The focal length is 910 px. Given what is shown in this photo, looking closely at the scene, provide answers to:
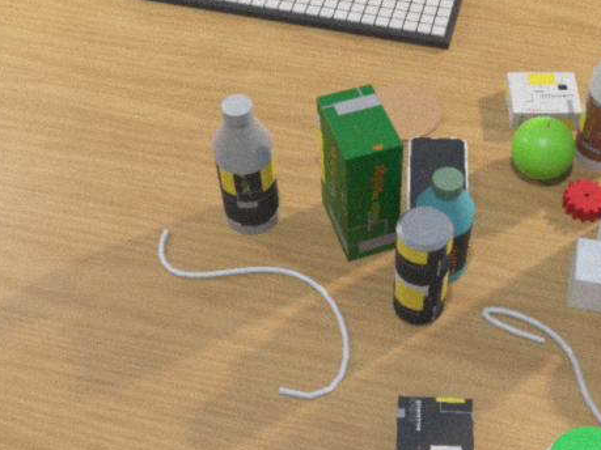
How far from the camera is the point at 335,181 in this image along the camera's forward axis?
3.022 ft

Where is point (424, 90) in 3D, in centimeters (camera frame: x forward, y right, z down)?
(112.9, 15.6, -16.9)

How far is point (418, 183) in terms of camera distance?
1.03 metres

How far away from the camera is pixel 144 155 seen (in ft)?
3.58

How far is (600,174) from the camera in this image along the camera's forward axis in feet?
3.39

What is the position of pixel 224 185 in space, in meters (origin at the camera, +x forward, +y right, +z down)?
(0.954, -0.079, -0.042)

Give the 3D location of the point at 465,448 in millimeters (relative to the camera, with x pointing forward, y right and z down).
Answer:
(803, 148, 200)

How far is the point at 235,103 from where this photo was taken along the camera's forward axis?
0.90m

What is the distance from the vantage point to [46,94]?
1.16 meters

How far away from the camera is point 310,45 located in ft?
3.94

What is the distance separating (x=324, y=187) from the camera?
99.4cm

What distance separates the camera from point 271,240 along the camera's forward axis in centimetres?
100.0
